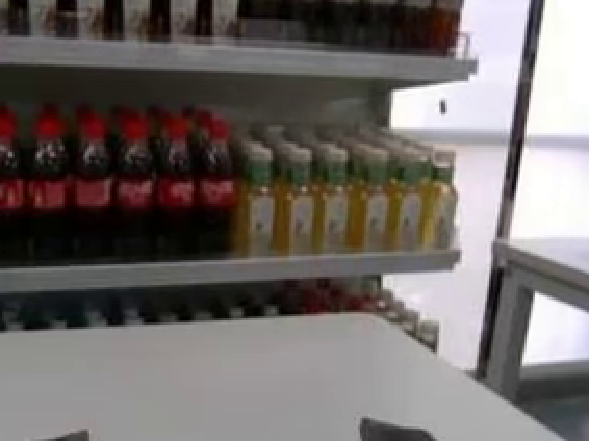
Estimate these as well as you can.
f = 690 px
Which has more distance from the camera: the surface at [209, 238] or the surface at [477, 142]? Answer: the surface at [477, 142]
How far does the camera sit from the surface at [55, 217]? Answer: ~1.09 meters
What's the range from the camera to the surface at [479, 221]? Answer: ~2.07 meters
